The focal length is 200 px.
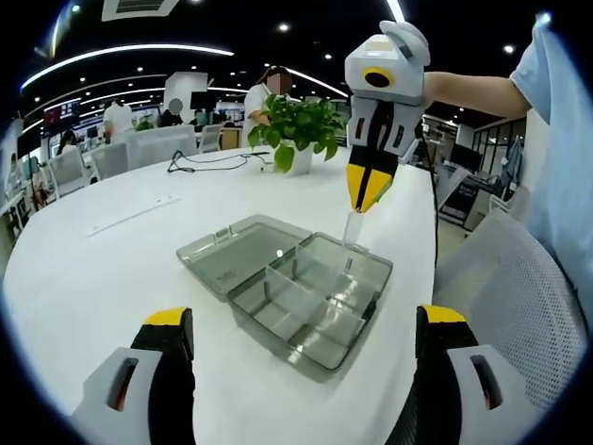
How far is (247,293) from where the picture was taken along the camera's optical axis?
193 mm

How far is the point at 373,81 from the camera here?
13.5 cm

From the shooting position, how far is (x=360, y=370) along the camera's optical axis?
5.74 inches

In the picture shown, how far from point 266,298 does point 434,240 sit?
1.284 feet

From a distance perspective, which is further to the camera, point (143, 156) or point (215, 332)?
point (143, 156)

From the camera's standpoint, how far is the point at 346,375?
0.141m

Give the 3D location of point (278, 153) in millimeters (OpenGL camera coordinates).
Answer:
(-60, 231, -633)

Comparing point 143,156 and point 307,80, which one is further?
point 307,80

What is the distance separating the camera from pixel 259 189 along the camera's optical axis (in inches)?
21.59

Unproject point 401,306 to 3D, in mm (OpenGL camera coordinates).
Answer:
(137, -111, -219)

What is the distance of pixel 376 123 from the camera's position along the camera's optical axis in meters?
0.184

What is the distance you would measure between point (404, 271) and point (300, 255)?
177mm

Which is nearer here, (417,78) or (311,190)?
(417,78)

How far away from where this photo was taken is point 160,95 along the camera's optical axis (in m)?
3.777

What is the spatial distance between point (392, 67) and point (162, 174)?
0.815m

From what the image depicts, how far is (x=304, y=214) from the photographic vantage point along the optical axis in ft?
1.424

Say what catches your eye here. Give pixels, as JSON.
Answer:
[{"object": "short clear divider", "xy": [354, 228]}]

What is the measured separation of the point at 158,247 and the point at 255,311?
20.9cm
